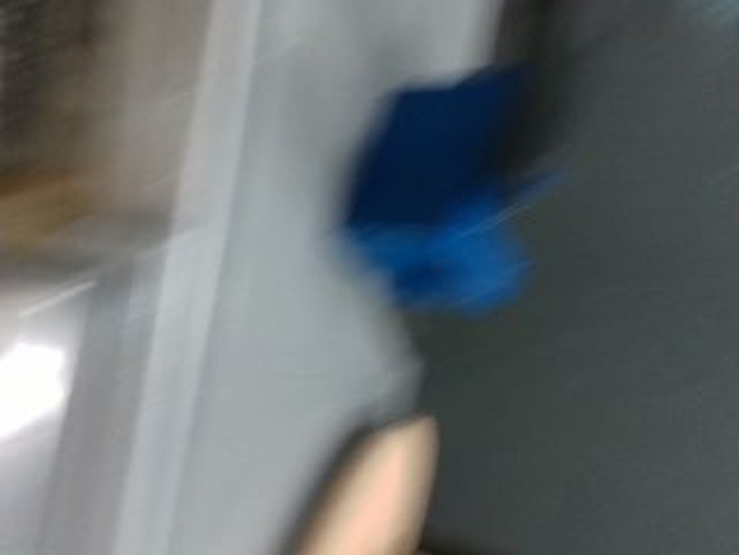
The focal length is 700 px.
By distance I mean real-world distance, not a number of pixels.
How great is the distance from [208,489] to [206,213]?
7.3 centimetres

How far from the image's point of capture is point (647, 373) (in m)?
0.427

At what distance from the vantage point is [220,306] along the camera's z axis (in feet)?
0.523

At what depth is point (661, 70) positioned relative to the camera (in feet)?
1.373

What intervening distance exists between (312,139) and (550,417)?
324mm

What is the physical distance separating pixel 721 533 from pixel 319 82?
14.92 inches

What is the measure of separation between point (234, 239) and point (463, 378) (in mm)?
334

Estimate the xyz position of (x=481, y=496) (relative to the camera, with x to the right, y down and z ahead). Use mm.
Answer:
(68, 149, 476)

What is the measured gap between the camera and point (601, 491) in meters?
0.442

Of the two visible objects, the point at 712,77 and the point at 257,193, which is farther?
the point at 712,77

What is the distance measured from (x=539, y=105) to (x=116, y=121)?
8.5 cm

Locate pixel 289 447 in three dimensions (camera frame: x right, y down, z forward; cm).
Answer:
(-2.8, 5.3, 21.8)

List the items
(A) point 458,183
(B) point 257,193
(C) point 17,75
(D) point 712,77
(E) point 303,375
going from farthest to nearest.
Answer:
(D) point 712,77 > (C) point 17,75 > (E) point 303,375 > (A) point 458,183 > (B) point 257,193

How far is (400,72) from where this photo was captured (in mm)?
224

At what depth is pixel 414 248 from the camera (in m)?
0.187

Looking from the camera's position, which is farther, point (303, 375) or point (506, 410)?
point (506, 410)

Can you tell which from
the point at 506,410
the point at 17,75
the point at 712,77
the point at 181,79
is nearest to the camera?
the point at 181,79

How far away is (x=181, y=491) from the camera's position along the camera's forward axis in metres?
0.165

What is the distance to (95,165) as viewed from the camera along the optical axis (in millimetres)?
144

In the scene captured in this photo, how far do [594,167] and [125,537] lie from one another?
1.174 ft

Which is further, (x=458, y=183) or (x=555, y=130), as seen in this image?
(x=458, y=183)

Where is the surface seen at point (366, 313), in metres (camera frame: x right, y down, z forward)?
(-0.005, 0.014, 0.253)

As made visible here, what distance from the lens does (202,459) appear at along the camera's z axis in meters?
0.169
